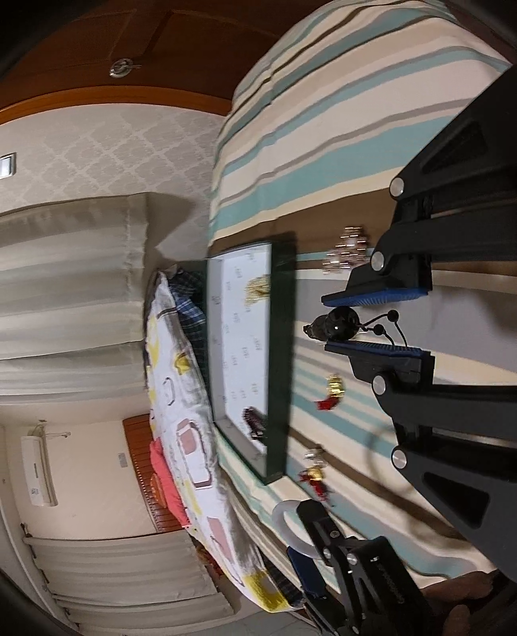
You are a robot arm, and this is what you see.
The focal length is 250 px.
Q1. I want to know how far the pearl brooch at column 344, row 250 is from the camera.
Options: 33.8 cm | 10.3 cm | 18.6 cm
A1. 18.6 cm

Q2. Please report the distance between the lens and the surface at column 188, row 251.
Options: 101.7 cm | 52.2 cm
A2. 101.7 cm

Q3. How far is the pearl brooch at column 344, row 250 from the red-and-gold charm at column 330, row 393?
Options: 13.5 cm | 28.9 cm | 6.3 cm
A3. 13.5 cm

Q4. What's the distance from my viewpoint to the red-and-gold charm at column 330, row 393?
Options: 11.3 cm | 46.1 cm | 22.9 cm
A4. 22.9 cm

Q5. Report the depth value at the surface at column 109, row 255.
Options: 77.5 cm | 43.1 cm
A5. 77.5 cm

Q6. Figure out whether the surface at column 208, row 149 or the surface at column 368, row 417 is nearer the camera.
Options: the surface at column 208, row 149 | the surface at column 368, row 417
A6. the surface at column 368, row 417

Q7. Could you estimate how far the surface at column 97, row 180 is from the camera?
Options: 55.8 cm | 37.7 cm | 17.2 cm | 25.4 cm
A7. 55.8 cm

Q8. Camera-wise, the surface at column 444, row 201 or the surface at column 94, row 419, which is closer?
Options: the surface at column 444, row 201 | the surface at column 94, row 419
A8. the surface at column 444, row 201

